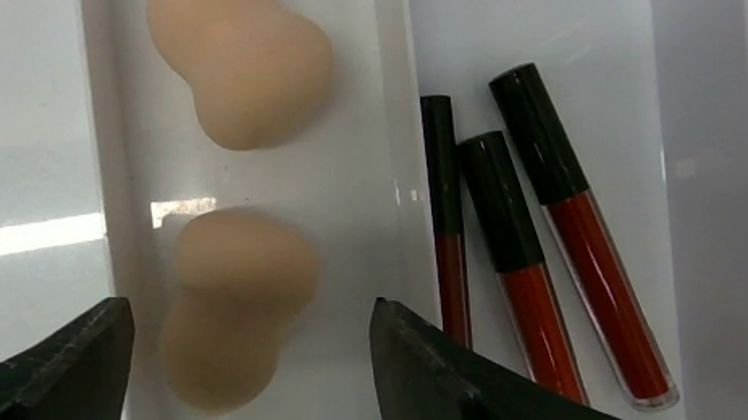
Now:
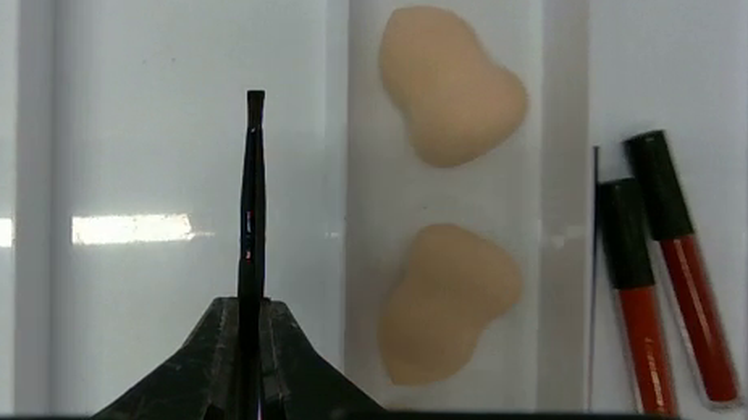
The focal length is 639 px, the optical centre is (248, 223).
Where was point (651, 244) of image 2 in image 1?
[536, 211]
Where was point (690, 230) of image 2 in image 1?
[585, 186]
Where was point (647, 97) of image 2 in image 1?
[514, 19]
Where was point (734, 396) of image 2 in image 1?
[664, 389]
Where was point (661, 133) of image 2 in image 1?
[531, 67]
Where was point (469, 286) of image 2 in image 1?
[273, 306]
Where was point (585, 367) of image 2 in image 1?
hidden
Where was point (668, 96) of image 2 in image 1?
[542, 13]
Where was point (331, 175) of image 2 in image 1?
[117, 176]
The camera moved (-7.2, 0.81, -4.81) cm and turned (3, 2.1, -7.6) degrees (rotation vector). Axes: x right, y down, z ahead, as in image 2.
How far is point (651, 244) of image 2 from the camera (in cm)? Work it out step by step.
In image 1: (536, 211)
Lens distortion: small
With the camera's turn undone = (536, 211) rotated by (-3, -2.1, 7.6) degrees = (506, 280)
Shift in x = 506 - 651 = -145 px
Pixels from centre = 506 - 248 = 258 px
Depth = (focal length * move right - pixels from centre * move ahead) / shift = (639 * (-7.2) - 258 * (-4.81)) / (-145) = (-4600.8 - (-1240.98)) / (-145) = -3359.82 / (-145) = 23.2 cm
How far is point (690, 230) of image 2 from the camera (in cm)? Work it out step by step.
In image 1: (585, 186)
Lens distortion: small
With the camera's turn undone = (585, 186) rotated by (-3, -2.1, 7.6) degrees = (555, 262)
Shift in x = 555 - 690 = -135 px
Pixels from centre = 555 - 248 = 307 px
Depth = (focal length * move right - pixels from centre * move ahead) / shift = (639 * (-7.2) - 307 * (-4.81)) / (-135) = (-4600.8 - (-1476.67)) / (-135) = -3124.13 / (-135) = 23.1 cm
